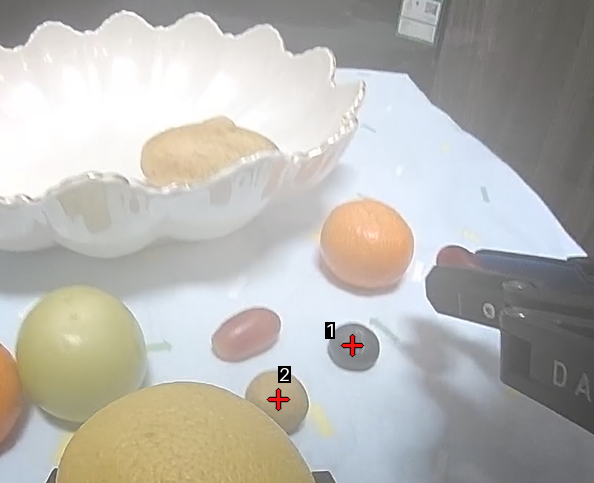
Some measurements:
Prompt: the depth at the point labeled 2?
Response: The image puts the point labeled 2 at a depth of 0.162 meters.

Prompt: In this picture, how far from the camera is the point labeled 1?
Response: The distance between the lens and the point labeled 1 is 0.198 meters.

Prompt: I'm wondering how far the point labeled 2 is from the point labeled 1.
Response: The distance separating the point labeled 1 and the point labeled 2 is roughly 0.048 meters.

